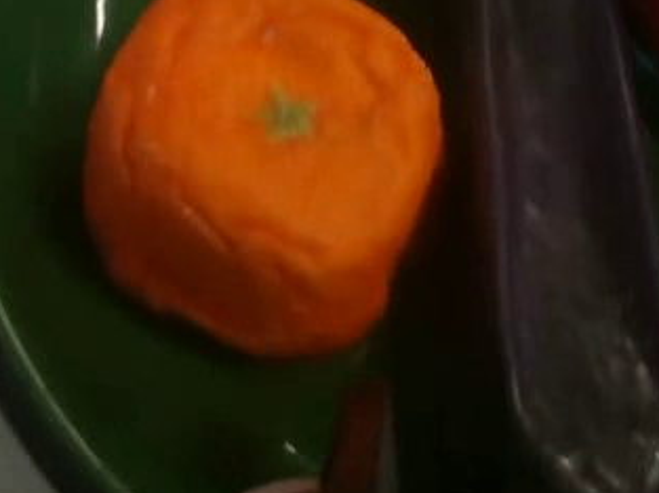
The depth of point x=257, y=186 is 196 millimetres.
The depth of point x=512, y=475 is 201 millimetres.
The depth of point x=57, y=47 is 237 millimetres.
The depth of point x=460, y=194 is 221 millimetres.
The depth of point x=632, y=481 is 200 millimetres.
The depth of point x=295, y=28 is 205 millimetres.
